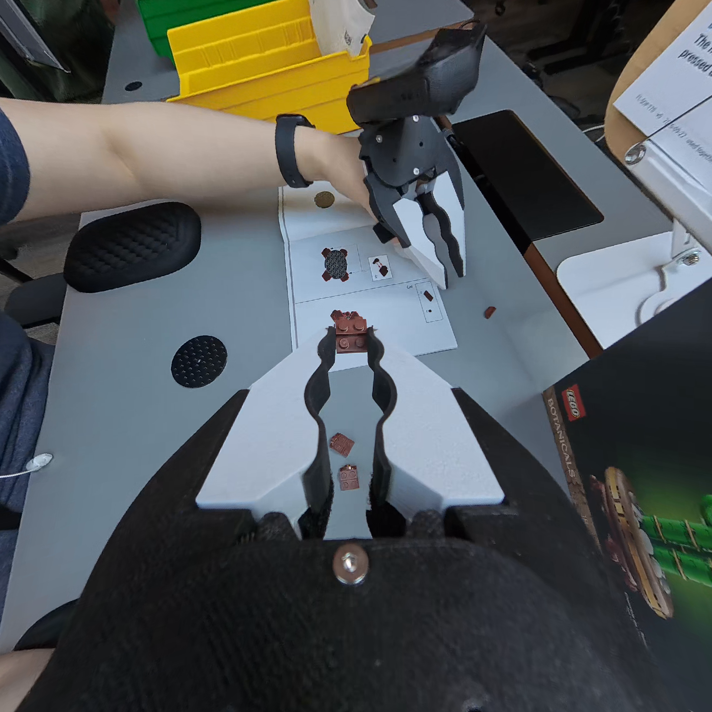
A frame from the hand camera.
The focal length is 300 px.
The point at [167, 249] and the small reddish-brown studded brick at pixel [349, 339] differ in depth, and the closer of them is the small reddish-brown studded brick at pixel [349, 339].
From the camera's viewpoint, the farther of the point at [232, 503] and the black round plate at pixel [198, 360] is the black round plate at pixel [198, 360].
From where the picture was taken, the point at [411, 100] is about 20 centimeters away.
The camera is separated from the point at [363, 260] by 38 centimeters.
